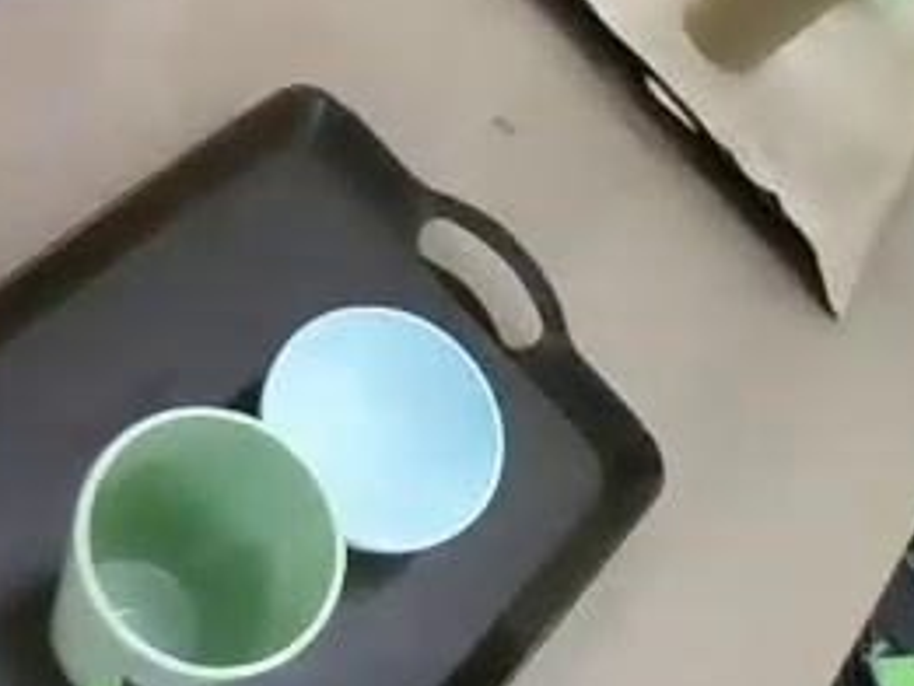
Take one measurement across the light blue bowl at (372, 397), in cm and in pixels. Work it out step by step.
True size ~ 11.2 cm
Edges: (320, 319), (462, 527)
Apparent size = sqrt((462 - 320)**2 + (527 - 319)**2) = 252 px
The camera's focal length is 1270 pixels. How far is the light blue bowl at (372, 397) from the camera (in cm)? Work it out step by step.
Depth = focal length * true size / apparent size = 1270 * 11.2 / 252 = 56.4 cm
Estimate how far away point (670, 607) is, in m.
0.666
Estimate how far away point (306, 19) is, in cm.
69.3
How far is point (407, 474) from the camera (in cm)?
55.2
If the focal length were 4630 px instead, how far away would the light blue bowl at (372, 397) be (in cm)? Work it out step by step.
Depth = focal length * true size / apparent size = 4630 * 11.2 / 252 = 205.8 cm
